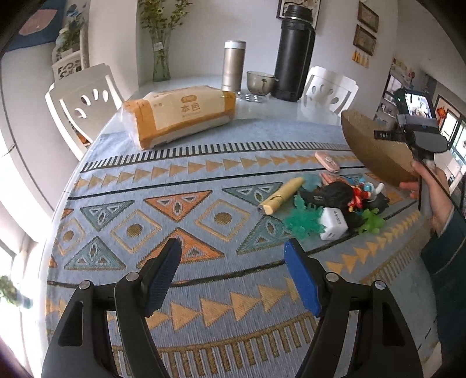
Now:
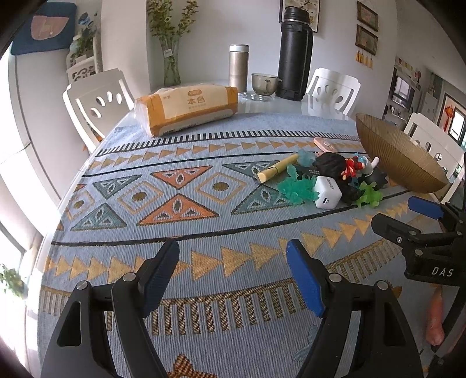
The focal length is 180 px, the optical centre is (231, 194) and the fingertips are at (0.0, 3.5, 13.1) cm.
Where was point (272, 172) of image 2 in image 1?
[278, 203]
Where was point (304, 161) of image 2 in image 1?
[310, 187]
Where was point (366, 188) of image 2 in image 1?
[369, 216]
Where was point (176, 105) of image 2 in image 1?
[168, 113]
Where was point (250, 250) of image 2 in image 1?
[258, 293]
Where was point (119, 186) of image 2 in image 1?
[110, 215]
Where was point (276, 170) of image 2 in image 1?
[281, 200]
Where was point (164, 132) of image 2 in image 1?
[155, 144]
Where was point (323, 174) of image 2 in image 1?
[330, 205]
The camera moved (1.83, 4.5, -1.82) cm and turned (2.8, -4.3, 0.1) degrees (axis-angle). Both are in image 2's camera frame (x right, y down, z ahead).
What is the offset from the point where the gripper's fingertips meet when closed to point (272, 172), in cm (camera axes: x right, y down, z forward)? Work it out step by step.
In image 1: (278, 203)
Lens distortion: small
Without the rotation = (278, 203) rotated by (-2.8, 4.3, -0.1) degrees = (293, 212)
Disparity in y = 212 − 172 = 40 px
Pixels from centre = 212 − 194 = 18 px
Depth = (focal length × move down − pixels from centre × move ahead) ÷ disparity = (180 × 4.5 − 18 × (-1.82)) ÷ 40 = (810 − (-32.76)) ÷ 40 = 842.76 ÷ 40 = 21.1 cm
Right of the camera = (x − centre x) × depth ÷ focal length = (272 − 231) × 21.1 ÷ 180 = 4.8 cm
Down from the camera = (y − centre y) × depth ÷ focal length = (172 − 194) × 21.1 ÷ 180 = -2.6 cm
From the fingertips = (right, down, depth) − fingertips = (4.8, -2.6, 21.1) − (0.0, 3.5, 13.1) = (4.8, -6.1, 8.0) cm
Between the fingers? no
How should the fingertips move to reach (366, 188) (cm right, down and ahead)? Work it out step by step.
In image 1: (369, 216)
Lens distortion: too large to triangulate
Depth by eye ≈ 19.0 cm
Right of the camera ≈ 18.1 cm
Down from the camera ≈ -0.7 cm
From the fingertips = (right, down, depth) − fingertips = (18.1, -0.7, 19.0) − (0.0, 3.5, 13.1) = (18.1, -4.2, 5.9) cm
Between the fingers? no
